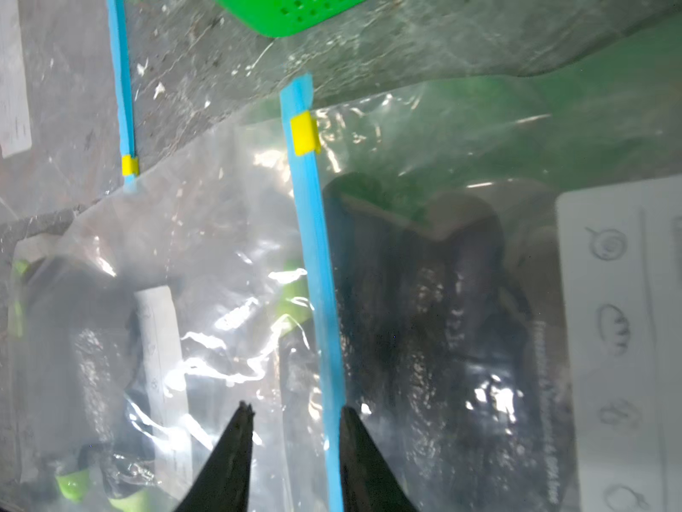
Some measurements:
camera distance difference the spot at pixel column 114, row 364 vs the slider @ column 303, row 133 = 0.093 metres
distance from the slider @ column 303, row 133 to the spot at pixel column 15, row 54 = 0.338 metres
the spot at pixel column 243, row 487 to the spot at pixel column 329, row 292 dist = 0.066 metres
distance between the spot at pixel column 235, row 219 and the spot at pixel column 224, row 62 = 0.095 metres
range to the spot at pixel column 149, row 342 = 0.195 metres
